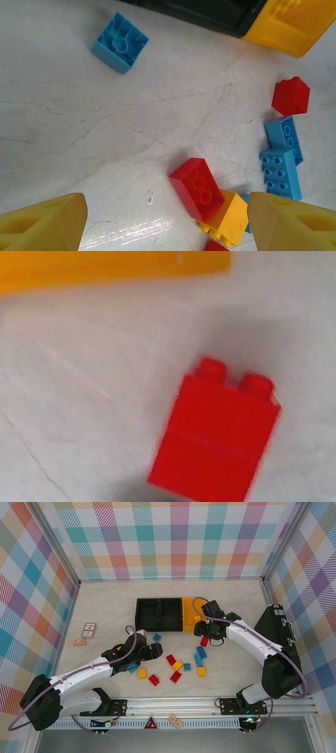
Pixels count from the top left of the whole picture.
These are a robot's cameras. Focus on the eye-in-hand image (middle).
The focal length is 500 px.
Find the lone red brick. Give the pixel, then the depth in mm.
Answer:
(212, 436), 160 mm

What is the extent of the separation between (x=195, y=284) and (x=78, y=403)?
6.4 cm

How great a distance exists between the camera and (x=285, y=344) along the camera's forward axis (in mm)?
186

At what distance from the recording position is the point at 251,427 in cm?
15.9

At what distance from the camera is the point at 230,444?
0.524 feet

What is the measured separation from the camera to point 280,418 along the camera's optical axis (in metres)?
0.19

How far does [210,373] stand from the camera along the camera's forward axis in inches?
6.40

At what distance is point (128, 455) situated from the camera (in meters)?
0.20

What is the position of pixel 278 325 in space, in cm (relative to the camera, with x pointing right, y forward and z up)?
(3.9, 18.5, 1.8)

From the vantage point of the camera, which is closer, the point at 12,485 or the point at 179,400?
the point at 179,400

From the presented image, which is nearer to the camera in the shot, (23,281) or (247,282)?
(23,281)

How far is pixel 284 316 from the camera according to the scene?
0.18m

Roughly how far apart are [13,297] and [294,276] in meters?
0.11

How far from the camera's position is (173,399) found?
0.630ft

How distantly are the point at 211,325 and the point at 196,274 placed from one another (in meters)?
0.03

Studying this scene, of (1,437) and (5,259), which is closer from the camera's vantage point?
(5,259)

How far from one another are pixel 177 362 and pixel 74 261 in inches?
2.26

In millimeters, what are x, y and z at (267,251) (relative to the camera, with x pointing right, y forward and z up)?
(35, 183, 44)
